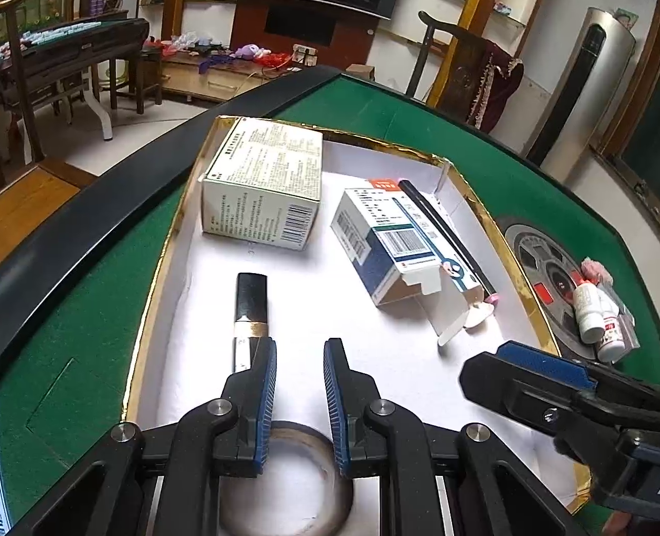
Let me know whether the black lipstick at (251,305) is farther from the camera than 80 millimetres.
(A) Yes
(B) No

A

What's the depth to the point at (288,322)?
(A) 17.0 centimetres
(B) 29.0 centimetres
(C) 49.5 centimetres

A

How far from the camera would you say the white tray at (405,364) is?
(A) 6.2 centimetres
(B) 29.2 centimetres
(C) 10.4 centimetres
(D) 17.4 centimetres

D

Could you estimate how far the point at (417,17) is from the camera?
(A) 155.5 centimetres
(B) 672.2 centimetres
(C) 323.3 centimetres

A

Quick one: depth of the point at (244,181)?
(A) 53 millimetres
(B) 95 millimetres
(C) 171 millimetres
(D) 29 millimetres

C

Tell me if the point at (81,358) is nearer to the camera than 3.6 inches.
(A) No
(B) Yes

A

